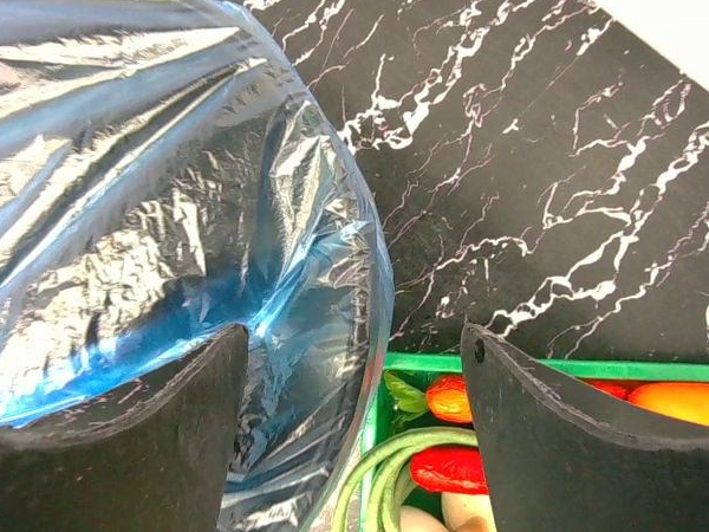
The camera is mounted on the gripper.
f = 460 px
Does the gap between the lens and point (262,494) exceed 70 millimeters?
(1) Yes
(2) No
1
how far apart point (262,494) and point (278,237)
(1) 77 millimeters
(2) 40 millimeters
1
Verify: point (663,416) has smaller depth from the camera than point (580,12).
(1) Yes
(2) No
1
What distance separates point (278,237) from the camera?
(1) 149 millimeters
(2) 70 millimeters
1
